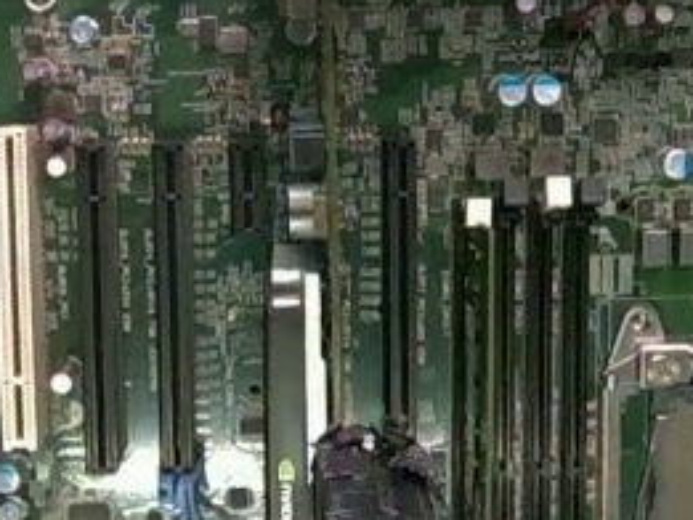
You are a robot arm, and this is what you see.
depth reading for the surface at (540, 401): 29.7 cm
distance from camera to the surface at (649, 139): 28.8 cm
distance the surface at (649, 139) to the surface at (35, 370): 17.7 cm
